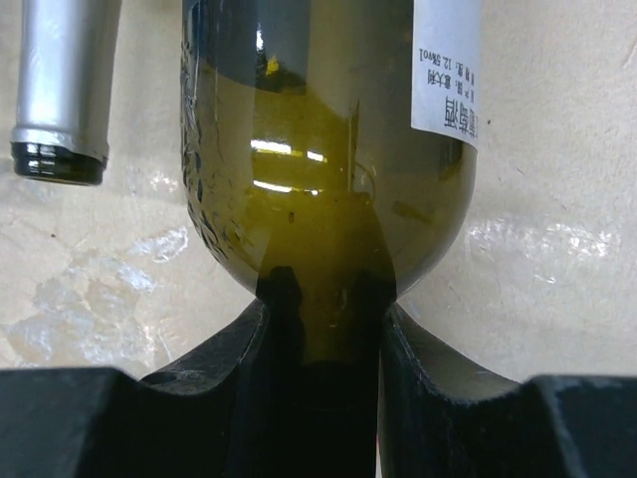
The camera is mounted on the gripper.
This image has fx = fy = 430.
How much distance separates the camera from pixel 414,54? No need to be exact.
9 centimeters
Give the depth of pixel 271,119 relative to the camera. No need to be exact.
9 centimeters
Tell me the distance between pixel 433,96 and pixel 414,54. No need to be exact.
1 centimeter
How far into the scene is pixel 433,96, counting from the camera? No need to be exact.
9 centimeters
So how far is pixel 271,119 from pixel 95,337? No need to be exact.
17 centimeters
How much distance separates the camera from pixel 95,337? No need to be exact.
21 centimeters
What is the direct line distance between pixel 380,225 and pixel 502,61? No need to be exact.
11 centimeters
camera to pixel 502,61 distance pls
No need to be exact.
17 centimeters
